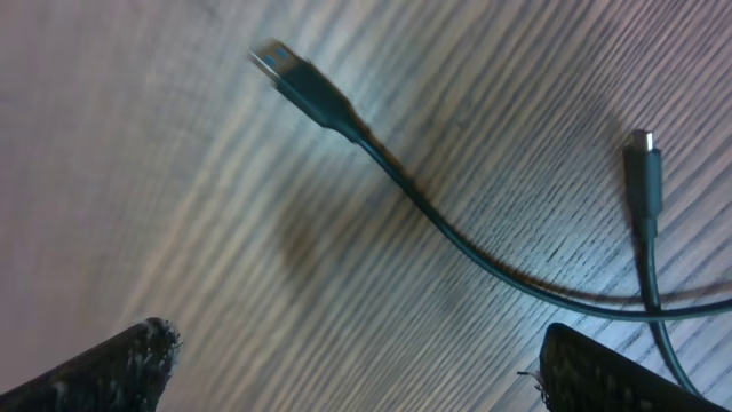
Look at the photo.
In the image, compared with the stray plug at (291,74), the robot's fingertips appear lower.
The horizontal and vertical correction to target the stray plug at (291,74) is 1.1 inches to the left and 2.3 inches up.
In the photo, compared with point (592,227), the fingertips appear lower.
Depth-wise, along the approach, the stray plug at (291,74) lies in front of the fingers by 2.9 inches.
